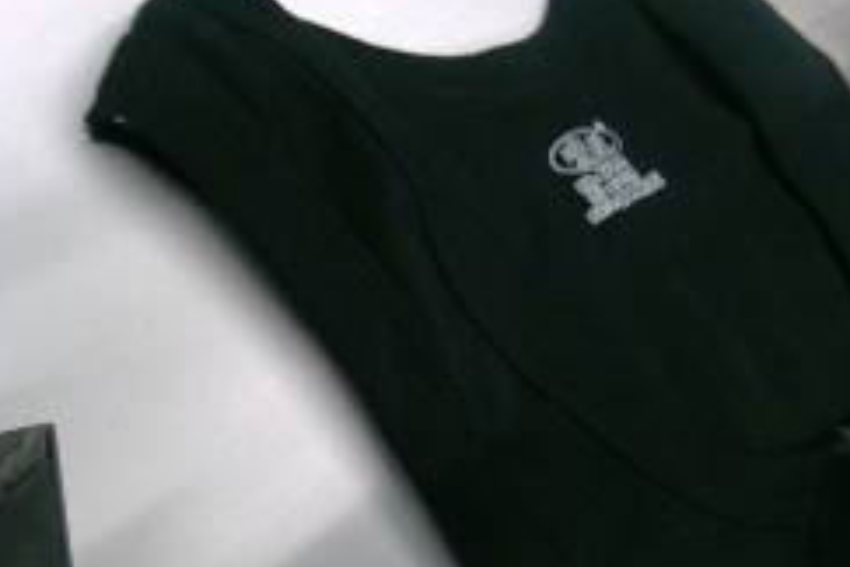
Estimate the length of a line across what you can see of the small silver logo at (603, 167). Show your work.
True size ≈ 2.2 cm
Opposite edges: (579, 131), (630, 206)
Apparent size = √((630 - 579)² + (206 - 131)²) = 91 px
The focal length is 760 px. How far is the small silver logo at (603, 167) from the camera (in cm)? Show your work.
Depth = focal length · true size / apparent size = 760 · 2.2 / 91 = 18.4 cm
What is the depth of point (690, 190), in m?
0.19
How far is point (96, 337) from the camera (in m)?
0.13
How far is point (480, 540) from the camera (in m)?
0.13
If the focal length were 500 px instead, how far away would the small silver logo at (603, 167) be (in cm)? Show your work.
Depth = focal length · true size / apparent size = 500 · 2.2 / 91 = 12.1 cm
